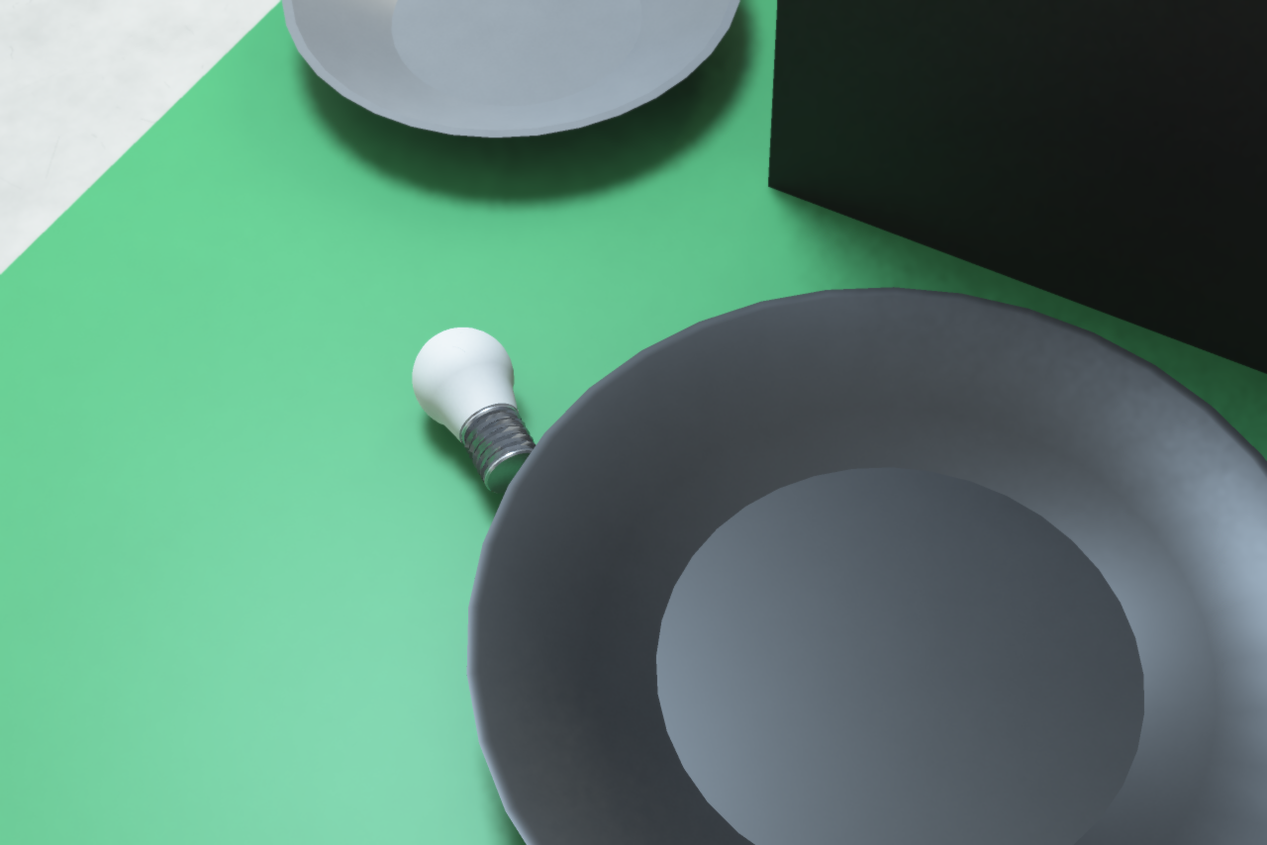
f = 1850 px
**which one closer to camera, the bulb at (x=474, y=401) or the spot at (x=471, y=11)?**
the bulb at (x=474, y=401)

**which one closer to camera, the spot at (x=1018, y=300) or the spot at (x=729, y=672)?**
the spot at (x=729, y=672)

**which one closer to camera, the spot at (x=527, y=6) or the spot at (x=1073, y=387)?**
the spot at (x=1073, y=387)

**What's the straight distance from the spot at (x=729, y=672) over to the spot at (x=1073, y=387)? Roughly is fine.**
around 0.12 m

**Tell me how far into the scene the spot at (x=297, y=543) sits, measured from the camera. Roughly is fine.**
around 0.48 m

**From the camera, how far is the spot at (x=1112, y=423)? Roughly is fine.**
around 0.48 m

